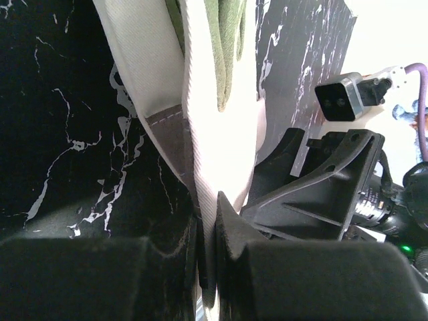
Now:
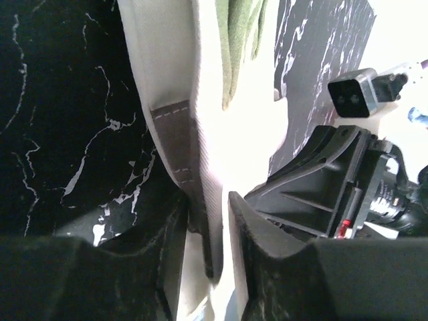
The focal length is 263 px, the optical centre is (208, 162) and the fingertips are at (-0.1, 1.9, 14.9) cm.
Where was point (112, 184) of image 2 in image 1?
[81, 203]
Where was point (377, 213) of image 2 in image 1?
[363, 216]
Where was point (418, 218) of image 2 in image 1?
[404, 221]
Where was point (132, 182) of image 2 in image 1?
[103, 200]
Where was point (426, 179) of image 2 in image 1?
[410, 182]
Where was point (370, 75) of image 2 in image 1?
[355, 79]
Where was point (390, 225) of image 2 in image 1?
[377, 228]
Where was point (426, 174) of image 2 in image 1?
[410, 177]
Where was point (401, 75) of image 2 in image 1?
[385, 80]
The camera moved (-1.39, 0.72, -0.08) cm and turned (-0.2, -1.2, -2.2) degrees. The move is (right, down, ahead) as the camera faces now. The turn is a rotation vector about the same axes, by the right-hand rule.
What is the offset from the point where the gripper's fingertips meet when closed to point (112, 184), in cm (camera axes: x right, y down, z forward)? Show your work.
Match in image 1: (81, 203)
Lens distortion: small
With the camera's turn undone = (81, 203) rotated by (0.2, 1.2, 2.2) degrees = (86, 197)
Parallax in x = 86 − 112 = -26 px
Pixels from centre = 86 − 208 = -122 px
Depth = (focal length × move right − pixels from centre × move ahead) / parallax = (263 × (-1.39) − (-122) × (-0.08)) / (-26) = (-365.57 − 9.76) / (-26) = -375.33 / (-26) = 14.4 cm
Right of the camera = (x − centre x) × depth / focal length = (112 − 208) × 14.4 / 263 = -5.3 cm
Down from the camera = (y − centre y) × depth / focal length = (184 − 162) × 14.4 / 263 = 1.2 cm
From the fingertips = (right, down, depth) − fingertips = (-5.3, 1.2, 14.4) − (-0.1, 1.9, 14.9) = (-5.2, -0.7, -0.5) cm
Between the fingers? no
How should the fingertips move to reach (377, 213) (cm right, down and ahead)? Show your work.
Match in image 1: (363, 216)
Lens distortion: small
With the camera's turn undone = (363, 216) rotated by (0.2, 1.2, 2.2) degrees = (368, 222)
Parallax in x = 368 − 377 = -9 px, too small to triangulate
Estimated depth ≈ 24.5 cm
Right of the camera ≈ 15.9 cm
Down from the camera ≈ 4.8 cm
From the fingertips = (right, down, depth) − fingertips = (15.9, 4.8, 24.5) − (-0.1, 1.9, 14.9) = (16.0, 2.9, 9.6) cm
Between the fingers? no
